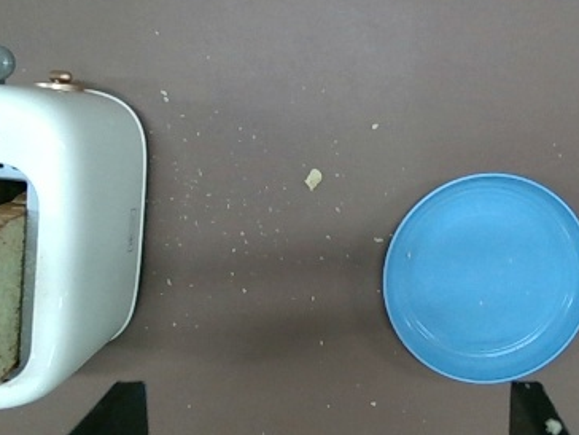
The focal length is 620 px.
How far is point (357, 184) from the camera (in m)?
0.582
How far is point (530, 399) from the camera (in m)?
0.137
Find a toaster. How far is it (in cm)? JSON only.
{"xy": [62, 142], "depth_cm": 41.1}
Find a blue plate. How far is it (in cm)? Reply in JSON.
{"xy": [489, 262], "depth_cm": 58.8}
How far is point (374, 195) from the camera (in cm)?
58.3
